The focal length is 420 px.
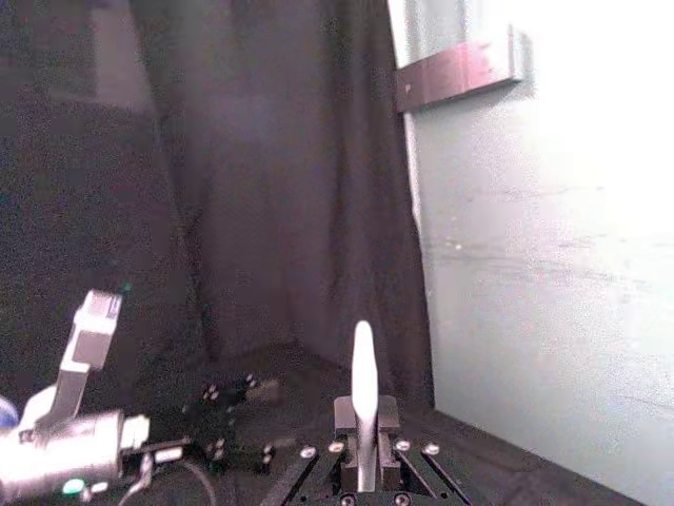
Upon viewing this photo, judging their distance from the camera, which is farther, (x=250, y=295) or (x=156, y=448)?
(x=250, y=295)

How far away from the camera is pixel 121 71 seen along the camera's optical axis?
71.5cm

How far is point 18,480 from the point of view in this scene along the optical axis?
12.90 inches

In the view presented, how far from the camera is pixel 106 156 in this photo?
0.73 metres

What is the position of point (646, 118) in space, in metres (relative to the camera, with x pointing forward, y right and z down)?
(0.587, 0.442, -0.193)

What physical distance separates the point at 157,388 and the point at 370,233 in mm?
536

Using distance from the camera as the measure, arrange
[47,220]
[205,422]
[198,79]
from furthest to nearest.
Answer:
[198,79] > [47,220] > [205,422]

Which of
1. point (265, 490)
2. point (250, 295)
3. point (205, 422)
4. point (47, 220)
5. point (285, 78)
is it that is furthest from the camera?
point (250, 295)

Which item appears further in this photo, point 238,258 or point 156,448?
point 238,258

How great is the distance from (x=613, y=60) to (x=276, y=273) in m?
0.70

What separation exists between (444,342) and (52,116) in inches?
34.89

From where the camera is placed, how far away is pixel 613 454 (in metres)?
0.70

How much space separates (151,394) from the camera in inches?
30.02

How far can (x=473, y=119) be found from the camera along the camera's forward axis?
0.80 meters

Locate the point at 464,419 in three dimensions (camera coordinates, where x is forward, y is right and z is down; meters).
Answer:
(0.947, 0.295, 0.379)

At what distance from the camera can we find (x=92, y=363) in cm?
30.7

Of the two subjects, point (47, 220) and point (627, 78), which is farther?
point (47, 220)

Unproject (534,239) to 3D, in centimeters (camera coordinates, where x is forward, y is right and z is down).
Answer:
(74.7, 35.8, -2.5)

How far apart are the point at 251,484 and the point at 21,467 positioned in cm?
23.7

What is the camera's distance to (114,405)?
74.7 centimetres

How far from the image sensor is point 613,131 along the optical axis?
0.62m

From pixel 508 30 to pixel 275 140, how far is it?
0.47 m

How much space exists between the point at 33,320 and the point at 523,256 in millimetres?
884
